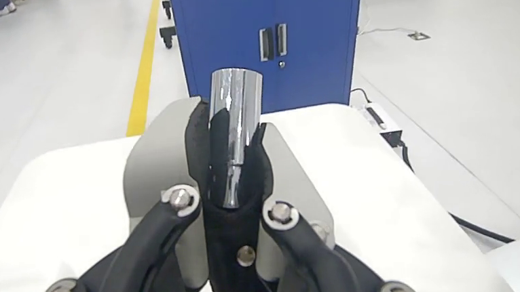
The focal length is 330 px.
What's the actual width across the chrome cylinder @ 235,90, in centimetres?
about 1.4 cm
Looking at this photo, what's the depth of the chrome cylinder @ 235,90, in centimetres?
about 11.7 cm
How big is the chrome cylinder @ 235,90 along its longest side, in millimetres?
about 51 mm
